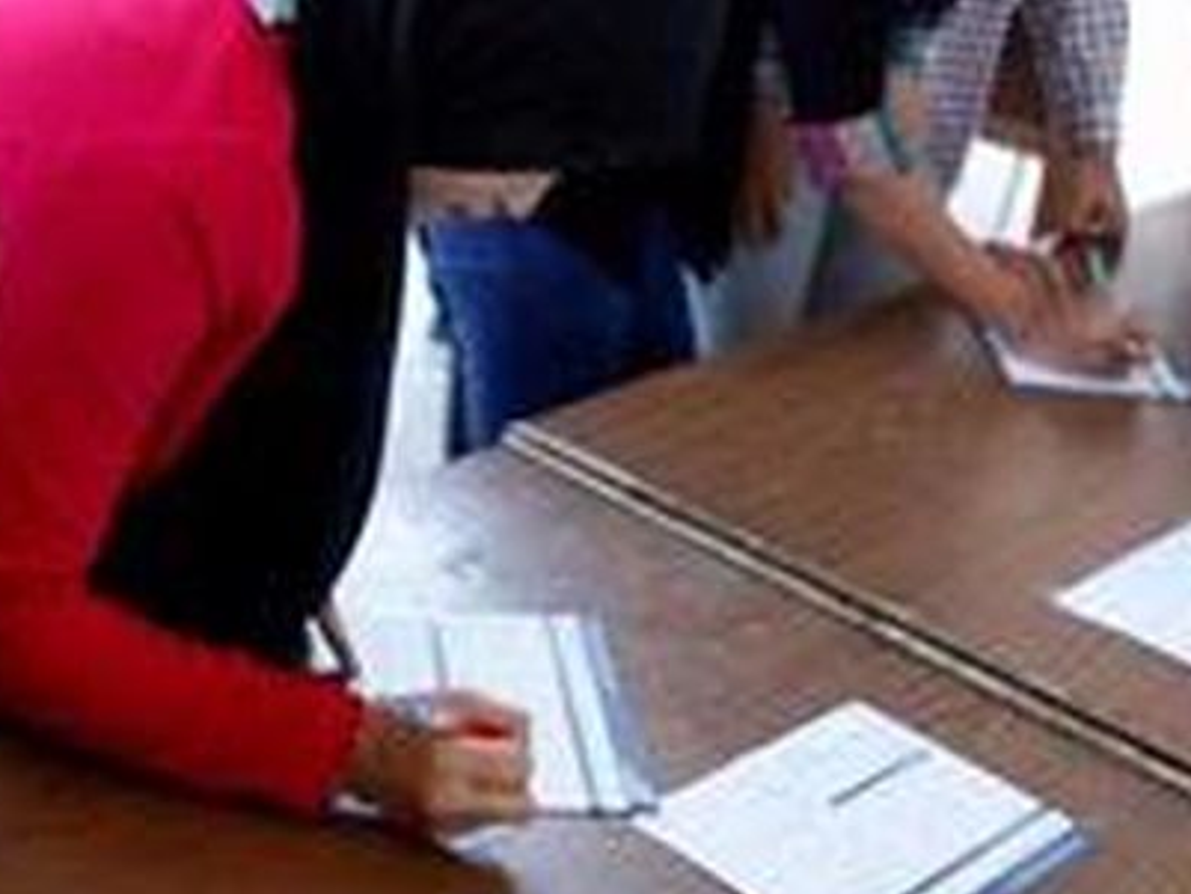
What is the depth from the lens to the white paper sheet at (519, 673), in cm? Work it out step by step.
Edges: (346, 623), (653, 800)
True size across the line of sight: about 18.8 cm
Apparent size = sqrt((653 - 346)^2 + (800 - 623)^2) = 354 px
Focal length: about 2310 px
Depth = focal length * true size / apparent size = 2310 * 18.8 / 354 = 122.7 cm
